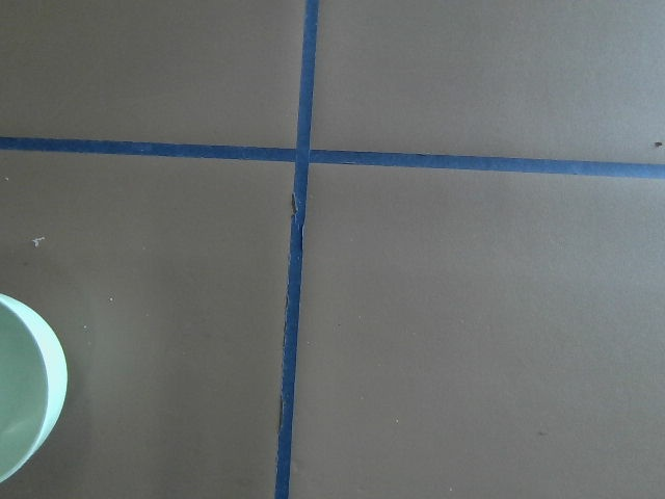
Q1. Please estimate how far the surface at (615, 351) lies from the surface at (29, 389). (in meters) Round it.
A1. 0.43 m

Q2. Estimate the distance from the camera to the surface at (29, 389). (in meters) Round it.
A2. 0.36 m

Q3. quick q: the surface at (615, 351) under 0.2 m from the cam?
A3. no

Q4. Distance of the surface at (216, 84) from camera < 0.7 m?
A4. yes

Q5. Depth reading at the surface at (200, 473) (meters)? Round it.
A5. 0.36 m

